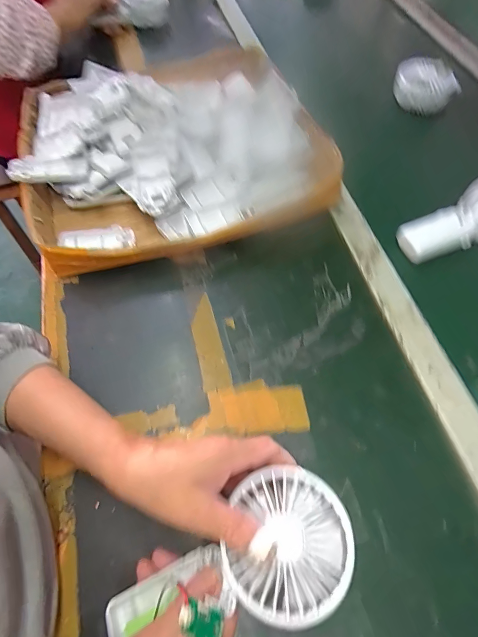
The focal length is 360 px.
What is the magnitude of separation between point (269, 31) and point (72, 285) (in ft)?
3.303

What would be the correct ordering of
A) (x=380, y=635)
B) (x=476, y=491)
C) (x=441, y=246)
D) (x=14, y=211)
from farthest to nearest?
(x=14, y=211)
(x=441, y=246)
(x=476, y=491)
(x=380, y=635)

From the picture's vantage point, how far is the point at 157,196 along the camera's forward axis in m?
0.457

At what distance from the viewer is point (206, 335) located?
416 millimetres

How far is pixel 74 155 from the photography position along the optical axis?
1.560ft

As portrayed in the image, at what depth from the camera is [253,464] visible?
27.1cm

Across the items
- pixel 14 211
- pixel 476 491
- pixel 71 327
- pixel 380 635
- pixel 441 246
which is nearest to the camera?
pixel 380 635

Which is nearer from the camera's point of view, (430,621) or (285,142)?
(430,621)

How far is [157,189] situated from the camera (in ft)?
1.504

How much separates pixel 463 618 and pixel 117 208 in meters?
0.570

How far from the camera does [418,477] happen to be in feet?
1.154

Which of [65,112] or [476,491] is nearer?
[476,491]

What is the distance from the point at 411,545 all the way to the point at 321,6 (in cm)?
124.5

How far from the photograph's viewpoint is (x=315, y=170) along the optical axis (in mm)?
482

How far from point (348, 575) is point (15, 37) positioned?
0.734m

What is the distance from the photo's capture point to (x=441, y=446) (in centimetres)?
36.4

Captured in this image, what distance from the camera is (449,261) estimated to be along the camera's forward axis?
0.590 metres

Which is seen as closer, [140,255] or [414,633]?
[414,633]

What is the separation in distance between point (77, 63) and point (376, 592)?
2.452ft

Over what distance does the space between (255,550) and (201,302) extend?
0.884 feet

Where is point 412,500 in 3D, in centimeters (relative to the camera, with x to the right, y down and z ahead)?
(16.1, 17.0, 34.1)

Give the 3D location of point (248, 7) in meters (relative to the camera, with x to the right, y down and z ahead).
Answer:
(0.024, -0.815, 0.958)

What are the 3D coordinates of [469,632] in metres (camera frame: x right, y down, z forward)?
(0.185, 0.253, 0.296)
